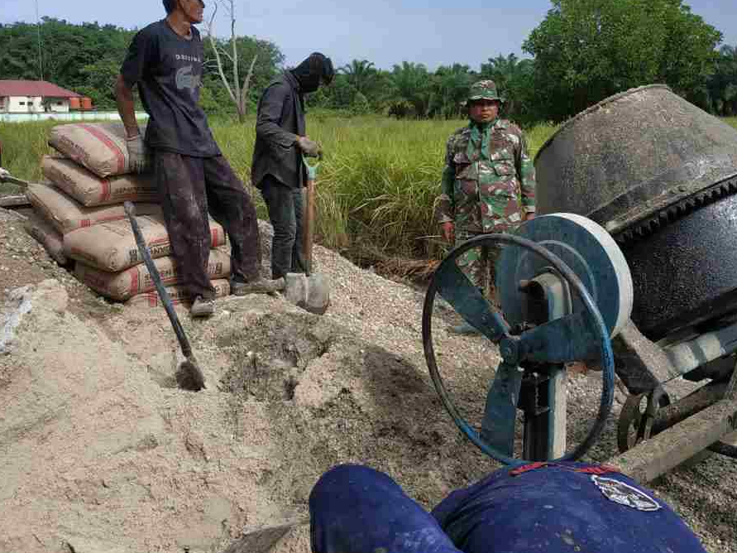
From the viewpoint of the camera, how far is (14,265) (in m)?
4.75

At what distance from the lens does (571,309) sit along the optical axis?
2379 mm

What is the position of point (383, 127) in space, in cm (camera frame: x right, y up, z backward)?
(25, 247, -1256)

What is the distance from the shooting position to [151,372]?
3.91 metres

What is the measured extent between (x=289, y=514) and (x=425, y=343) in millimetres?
839

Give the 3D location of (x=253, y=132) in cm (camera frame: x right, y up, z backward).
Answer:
(-167, 211, -1127)

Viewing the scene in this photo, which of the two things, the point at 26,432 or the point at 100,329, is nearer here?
the point at 26,432

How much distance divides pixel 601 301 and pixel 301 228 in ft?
13.9

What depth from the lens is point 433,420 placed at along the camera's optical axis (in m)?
3.70

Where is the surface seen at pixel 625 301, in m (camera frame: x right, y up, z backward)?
(0.79, -0.08, -2.31)

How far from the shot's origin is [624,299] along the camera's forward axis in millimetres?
2306

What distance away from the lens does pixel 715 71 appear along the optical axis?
4069 cm

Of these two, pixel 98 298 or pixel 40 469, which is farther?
pixel 98 298

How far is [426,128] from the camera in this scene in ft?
38.5

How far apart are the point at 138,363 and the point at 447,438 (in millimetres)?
1487

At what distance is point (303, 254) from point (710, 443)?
3.46m

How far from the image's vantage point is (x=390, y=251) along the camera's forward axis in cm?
740

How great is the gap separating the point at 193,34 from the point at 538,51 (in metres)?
27.2

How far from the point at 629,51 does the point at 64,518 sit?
28.8 meters

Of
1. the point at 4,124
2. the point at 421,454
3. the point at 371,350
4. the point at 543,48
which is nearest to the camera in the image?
the point at 421,454

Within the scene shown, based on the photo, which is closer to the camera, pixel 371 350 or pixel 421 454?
pixel 421 454

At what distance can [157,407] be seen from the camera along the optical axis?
11.1 ft

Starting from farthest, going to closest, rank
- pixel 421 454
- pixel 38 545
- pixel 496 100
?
pixel 496 100
pixel 421 454
pixel 38 545
